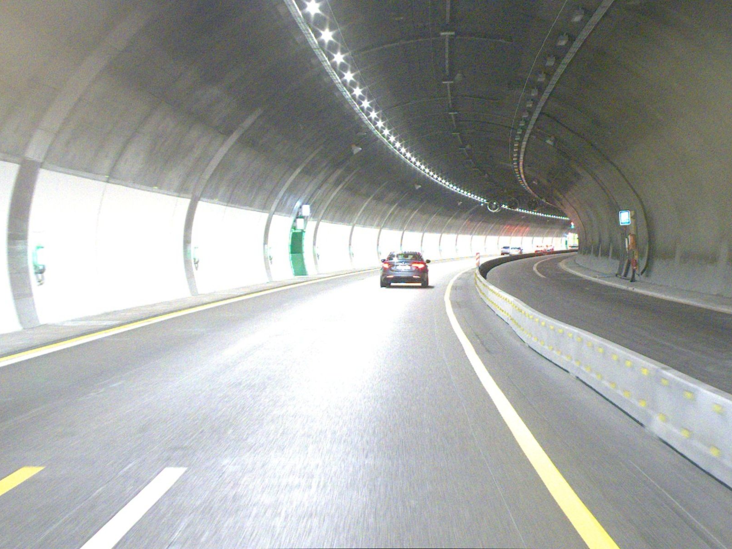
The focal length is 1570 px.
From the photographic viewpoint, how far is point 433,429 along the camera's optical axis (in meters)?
13.2

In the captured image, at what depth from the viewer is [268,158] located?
5659 cm

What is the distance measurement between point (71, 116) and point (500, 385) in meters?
14.4

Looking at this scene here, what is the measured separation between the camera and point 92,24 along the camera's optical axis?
26354 mm

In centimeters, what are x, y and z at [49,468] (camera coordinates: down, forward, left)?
(134, 1094, 220)

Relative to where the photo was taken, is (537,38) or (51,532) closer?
(51,532)

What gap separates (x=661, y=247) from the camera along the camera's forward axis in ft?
226

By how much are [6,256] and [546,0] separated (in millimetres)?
18128

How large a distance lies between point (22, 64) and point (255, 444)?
1388 cm

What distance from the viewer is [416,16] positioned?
44.2 meters

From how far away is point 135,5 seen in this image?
1086 inches

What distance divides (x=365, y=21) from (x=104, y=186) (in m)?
10.9

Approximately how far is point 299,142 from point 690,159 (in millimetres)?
15431

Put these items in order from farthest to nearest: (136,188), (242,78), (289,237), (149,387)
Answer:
(289,237) → (242,78) → (136,188) → (149,387)

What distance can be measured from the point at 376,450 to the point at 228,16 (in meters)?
23.1

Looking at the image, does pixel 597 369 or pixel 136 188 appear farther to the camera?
pixel 136 188

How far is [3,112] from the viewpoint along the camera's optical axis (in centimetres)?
2533

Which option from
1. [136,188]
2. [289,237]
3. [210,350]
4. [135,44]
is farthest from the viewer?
[289,237]

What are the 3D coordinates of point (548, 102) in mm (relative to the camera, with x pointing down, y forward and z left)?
(-7050, 64435, -7507)

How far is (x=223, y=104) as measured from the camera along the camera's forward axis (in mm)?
42287

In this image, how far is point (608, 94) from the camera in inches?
2127

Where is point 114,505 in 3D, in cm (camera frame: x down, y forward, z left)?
(137, 937, 150)

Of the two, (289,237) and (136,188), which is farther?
(289,237)
